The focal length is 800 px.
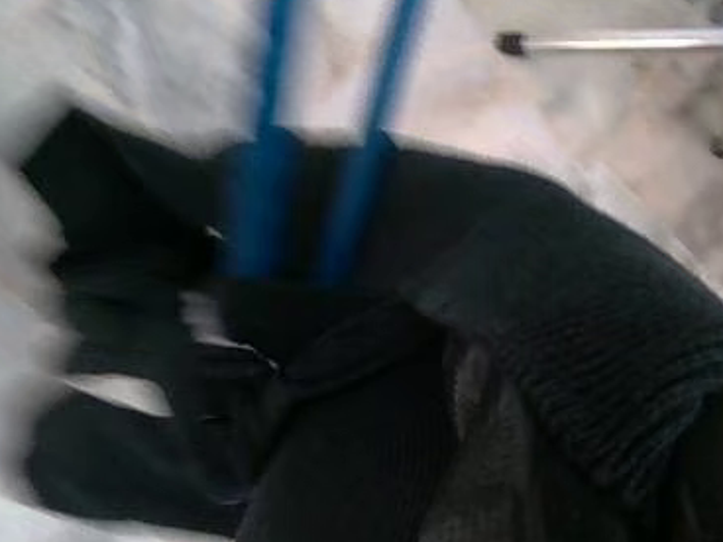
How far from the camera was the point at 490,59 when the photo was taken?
96.6cm

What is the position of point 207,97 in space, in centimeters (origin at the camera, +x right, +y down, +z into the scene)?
(-14.7, -16.7, 81.5)

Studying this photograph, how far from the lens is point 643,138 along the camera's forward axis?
108.9cm

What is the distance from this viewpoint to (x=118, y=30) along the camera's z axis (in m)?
0.783

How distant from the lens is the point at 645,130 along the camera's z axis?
109.2 cm

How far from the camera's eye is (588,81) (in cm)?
104.2

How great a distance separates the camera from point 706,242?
1153 mm

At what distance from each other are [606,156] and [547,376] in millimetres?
1048

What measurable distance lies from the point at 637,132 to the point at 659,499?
111.0cm

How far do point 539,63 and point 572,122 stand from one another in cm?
8.8

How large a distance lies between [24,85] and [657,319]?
772 mm

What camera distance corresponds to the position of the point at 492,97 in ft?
3.174

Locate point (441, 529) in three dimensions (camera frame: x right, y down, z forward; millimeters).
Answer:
(6, 21, 62)

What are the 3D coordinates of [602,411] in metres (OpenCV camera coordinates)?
(0.019, 0.011, 0.061)

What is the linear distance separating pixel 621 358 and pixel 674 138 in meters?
1.160

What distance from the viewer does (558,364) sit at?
0.067 m

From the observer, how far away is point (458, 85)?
0.945 metres
